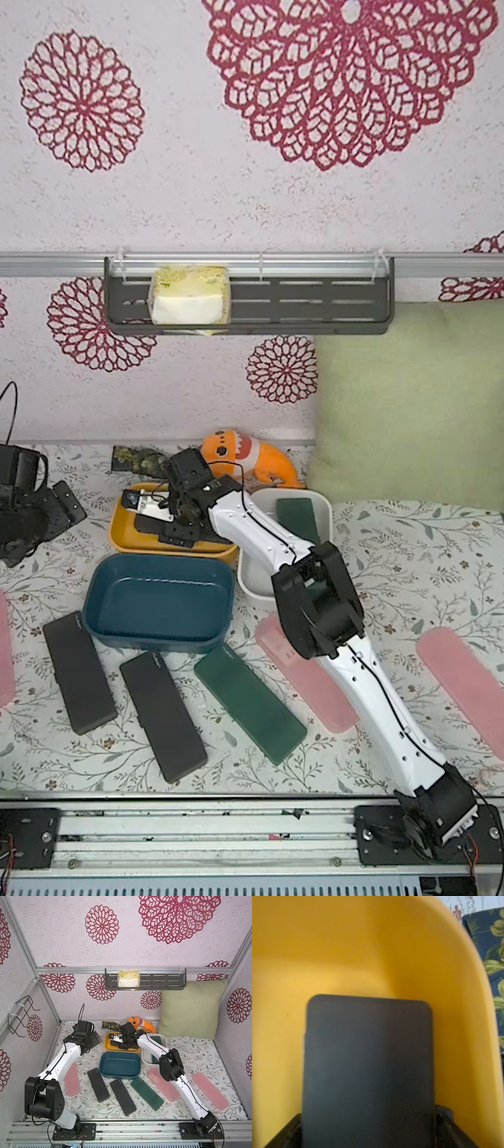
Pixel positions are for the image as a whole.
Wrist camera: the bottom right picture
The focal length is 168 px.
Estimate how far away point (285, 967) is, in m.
0.09
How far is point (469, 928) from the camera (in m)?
0.17
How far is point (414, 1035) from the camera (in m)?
0.09
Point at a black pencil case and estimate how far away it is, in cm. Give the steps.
Location: (368, 1050)
Edge pixels: (303, 1088), (434, 1088)
Size in the image = 434 - 303 = 131 px
True size ≈ 6.3 cm
Depth = focal length * true size / size in the image = 168 * 6.3 / 131 = 8.1 cm
